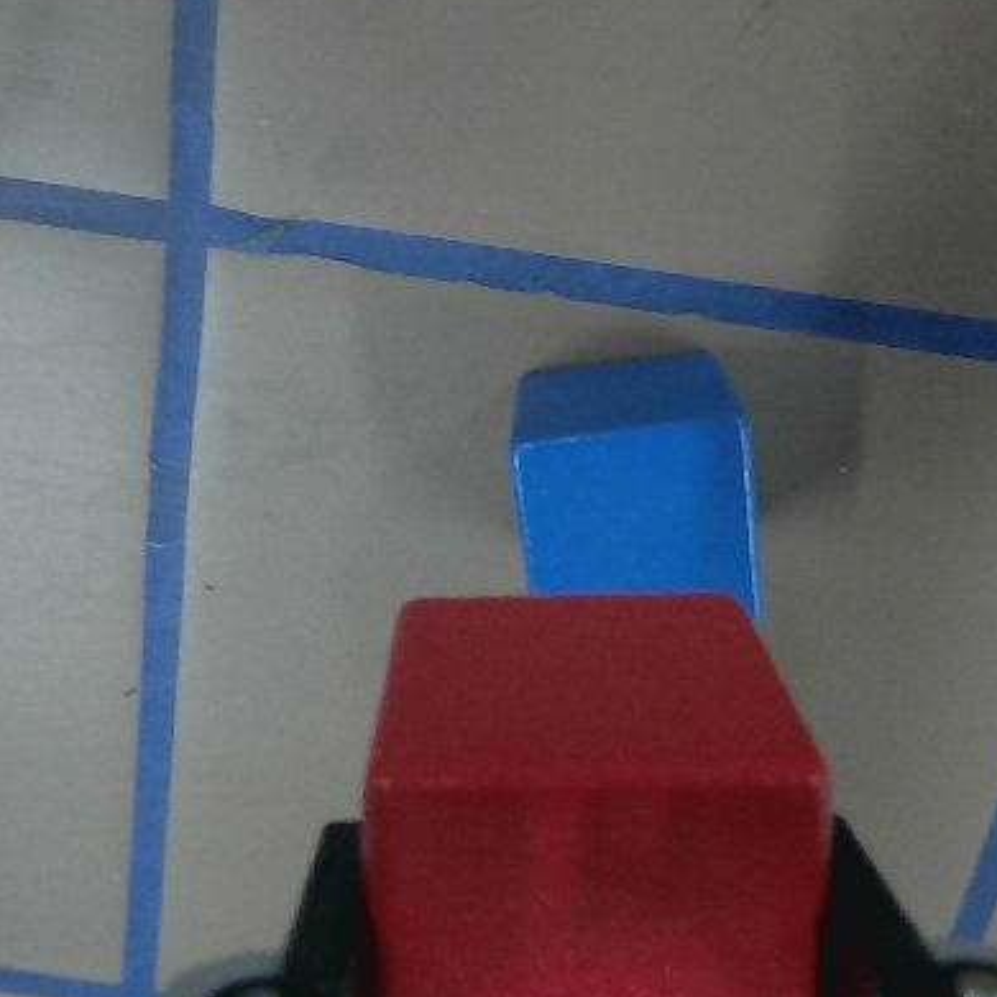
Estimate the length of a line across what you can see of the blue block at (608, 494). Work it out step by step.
Actual size: about 4.8 cm
Edges: (517, 500), (751, 485)
Apparent size = sqrt((751 - 517)^2 + (500 - 485)^2) = 234 px
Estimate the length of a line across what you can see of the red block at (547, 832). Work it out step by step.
Actual size: about 5.0 cm
Edges: (366, 832), (826, 832)
Apparent size = 826 - 366 = 460 px
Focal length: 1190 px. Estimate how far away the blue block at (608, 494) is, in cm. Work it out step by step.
Distance from the camera = focal length * actual size / apparent size = 1190 * 4.8 / 234 = 24.4 cm
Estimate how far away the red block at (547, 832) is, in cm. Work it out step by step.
Distance from the camera = focal length * actual size / apparent size = 1190 * 5.0 / 460 = 12.9 cm
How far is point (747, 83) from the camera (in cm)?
26.3
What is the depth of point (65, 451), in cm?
30.0
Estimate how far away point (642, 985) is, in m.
0.134
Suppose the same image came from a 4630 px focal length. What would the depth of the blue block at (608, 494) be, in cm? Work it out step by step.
Distance from the camera = focal length * actual size / apparent size = 4630 * 4.8 / 234 = 95.0 cm
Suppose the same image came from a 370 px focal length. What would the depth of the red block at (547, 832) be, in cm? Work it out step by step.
Distance from the camera = focal length * actual size / apparent size = 370 * 5.0 / 460 = 4.0 cm
